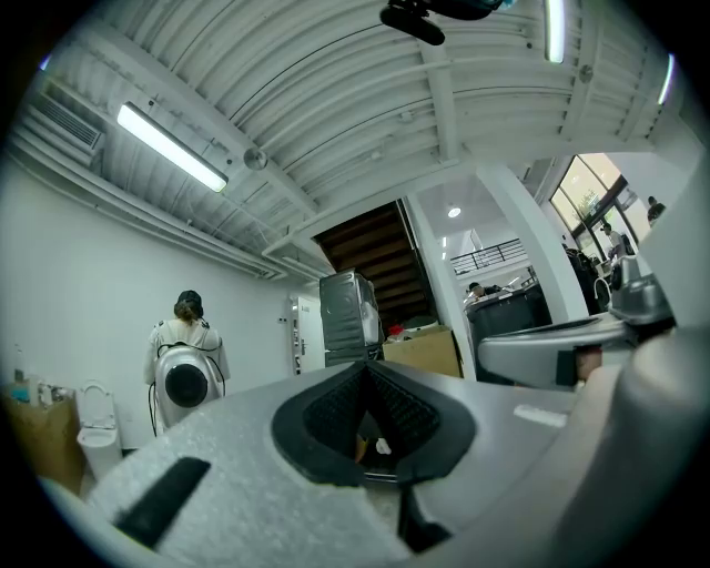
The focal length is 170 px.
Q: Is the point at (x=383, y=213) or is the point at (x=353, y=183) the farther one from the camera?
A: point at (x=383, y=213)
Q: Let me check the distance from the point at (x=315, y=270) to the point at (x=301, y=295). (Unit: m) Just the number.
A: 0.9
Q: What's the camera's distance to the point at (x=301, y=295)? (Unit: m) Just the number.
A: 3.6
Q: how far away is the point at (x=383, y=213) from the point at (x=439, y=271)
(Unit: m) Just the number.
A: 1.1
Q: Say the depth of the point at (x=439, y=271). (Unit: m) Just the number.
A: 1.4
